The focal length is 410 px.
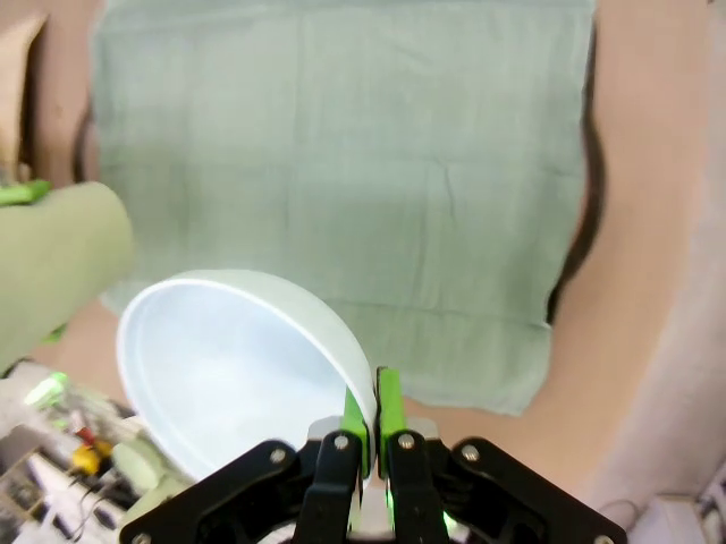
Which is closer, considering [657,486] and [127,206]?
[127,206]

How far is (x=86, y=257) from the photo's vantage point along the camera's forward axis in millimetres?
191

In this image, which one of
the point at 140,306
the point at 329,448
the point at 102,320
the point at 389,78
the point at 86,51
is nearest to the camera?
the point at 329,448

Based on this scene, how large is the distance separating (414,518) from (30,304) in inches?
7.64

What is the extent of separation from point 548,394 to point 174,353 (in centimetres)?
27.2

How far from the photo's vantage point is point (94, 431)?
74.8 cm

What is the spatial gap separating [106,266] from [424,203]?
8.05 inches

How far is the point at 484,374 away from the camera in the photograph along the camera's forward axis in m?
0.302

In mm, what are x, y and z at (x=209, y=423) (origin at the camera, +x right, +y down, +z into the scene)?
(-70, 68, 186)

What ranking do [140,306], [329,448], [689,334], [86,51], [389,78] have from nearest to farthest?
[329,448], [140,306], [389,78], [86,51], [689,334]

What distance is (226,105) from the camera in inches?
11.56

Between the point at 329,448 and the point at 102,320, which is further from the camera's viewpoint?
the point at 102,320

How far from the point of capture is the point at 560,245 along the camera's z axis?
0.252 metres

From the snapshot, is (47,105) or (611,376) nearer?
(611,376)

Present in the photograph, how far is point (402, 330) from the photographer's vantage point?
12.32 inches

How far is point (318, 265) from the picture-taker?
0.317 m

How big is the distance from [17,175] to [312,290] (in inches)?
15.77

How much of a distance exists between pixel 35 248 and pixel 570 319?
1.095 ft

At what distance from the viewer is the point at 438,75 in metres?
0.240

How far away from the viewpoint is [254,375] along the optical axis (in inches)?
7.20

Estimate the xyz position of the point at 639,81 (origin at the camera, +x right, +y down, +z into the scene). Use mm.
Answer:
(184, -130, 196)

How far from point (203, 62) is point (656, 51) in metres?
0.334

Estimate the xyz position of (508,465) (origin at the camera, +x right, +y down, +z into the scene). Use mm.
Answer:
(41, 47, 95)
